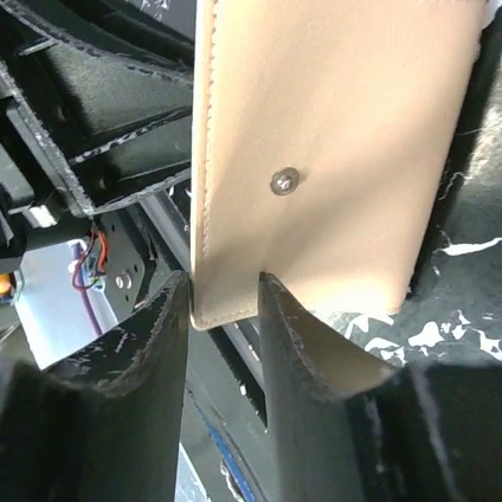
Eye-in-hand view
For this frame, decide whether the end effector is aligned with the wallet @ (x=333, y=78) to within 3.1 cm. nope
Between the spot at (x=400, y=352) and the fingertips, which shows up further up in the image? the fingertips
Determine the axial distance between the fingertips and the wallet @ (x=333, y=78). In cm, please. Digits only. 2.1
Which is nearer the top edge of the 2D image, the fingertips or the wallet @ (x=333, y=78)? the wallet @ (x=333, y=78)
